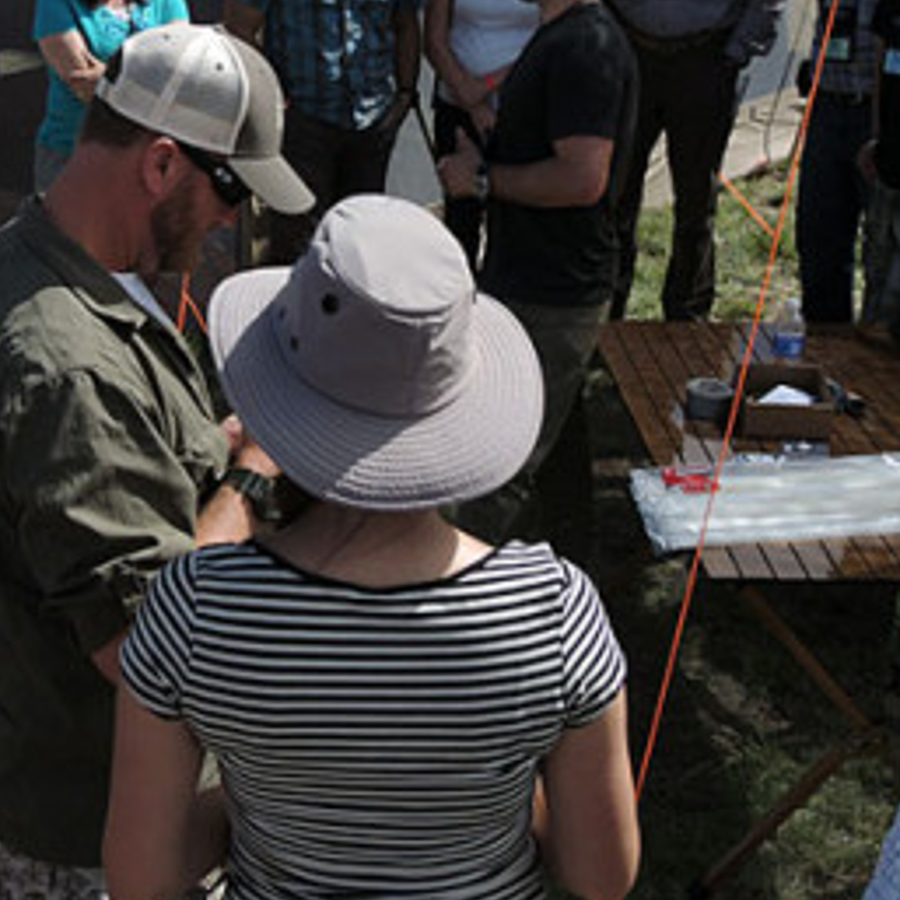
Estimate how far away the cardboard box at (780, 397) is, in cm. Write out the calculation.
Endpoints: (735, 409), (839, 409)
True span: about 24.5 cm
Apparent span = 839 - 735 = 104 px
Focal length: about 1830 px
Distance from the camera = focal length * true span / apparent span = 1830 * 24.5 / 104 = 431.1 cm
